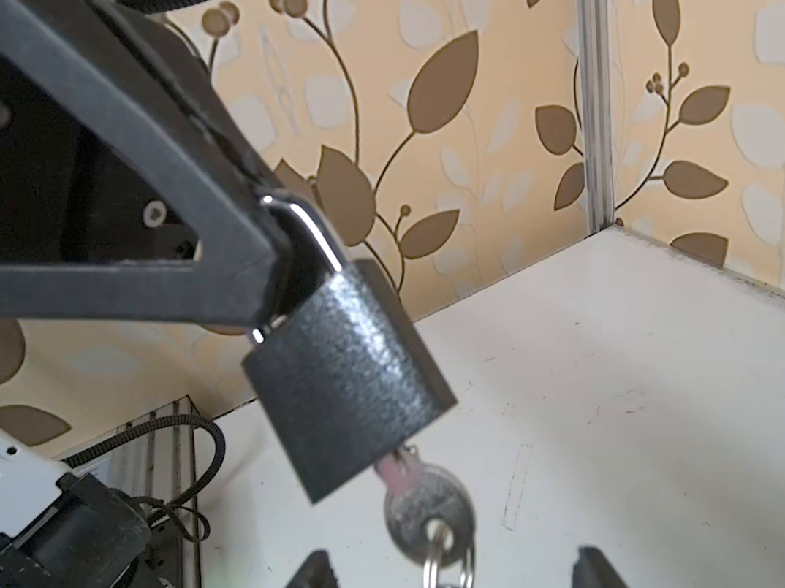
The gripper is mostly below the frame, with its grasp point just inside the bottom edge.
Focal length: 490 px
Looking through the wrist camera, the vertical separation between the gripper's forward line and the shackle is 5.7 cm up.
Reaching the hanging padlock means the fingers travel 1.8 cm left, 3.8 cm up and 0.6 cm forward.
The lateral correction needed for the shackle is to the left.
